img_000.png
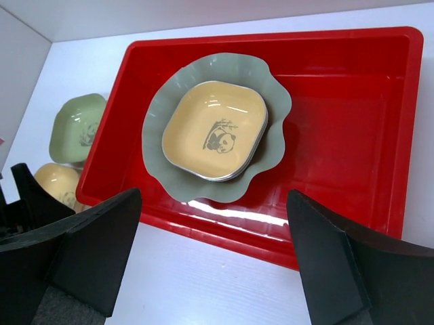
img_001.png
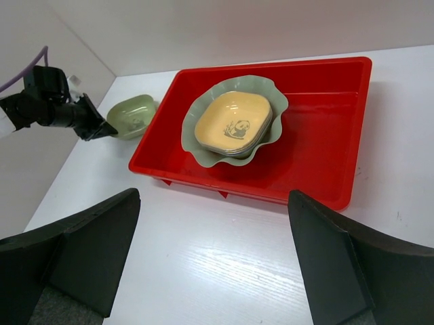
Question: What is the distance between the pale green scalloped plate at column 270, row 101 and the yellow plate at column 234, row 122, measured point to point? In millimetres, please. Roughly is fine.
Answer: around 88 mm

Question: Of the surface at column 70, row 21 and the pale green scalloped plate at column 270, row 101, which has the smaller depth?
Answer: the pale green scalloped plate at column 270, row 101

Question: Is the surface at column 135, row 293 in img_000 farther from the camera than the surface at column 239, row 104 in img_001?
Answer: no

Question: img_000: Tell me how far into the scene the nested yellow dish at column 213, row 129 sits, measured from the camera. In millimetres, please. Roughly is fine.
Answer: around 406 mm

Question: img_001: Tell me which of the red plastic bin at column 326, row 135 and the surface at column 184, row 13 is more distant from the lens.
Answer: the surface at column 184, row 13

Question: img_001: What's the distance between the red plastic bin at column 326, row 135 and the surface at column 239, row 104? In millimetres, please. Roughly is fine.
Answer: around 192 mm

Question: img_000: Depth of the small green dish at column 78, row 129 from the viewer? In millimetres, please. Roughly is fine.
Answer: around 565 mm

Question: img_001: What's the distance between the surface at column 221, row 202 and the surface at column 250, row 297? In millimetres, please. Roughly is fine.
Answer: around 177 mm

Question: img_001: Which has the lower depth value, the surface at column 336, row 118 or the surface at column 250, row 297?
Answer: the surface at column 250, row 297

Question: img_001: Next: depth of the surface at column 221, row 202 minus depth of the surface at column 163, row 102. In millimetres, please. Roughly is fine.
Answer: around -109 mm

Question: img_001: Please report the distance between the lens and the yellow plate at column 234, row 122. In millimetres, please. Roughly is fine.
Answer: around 569 mm

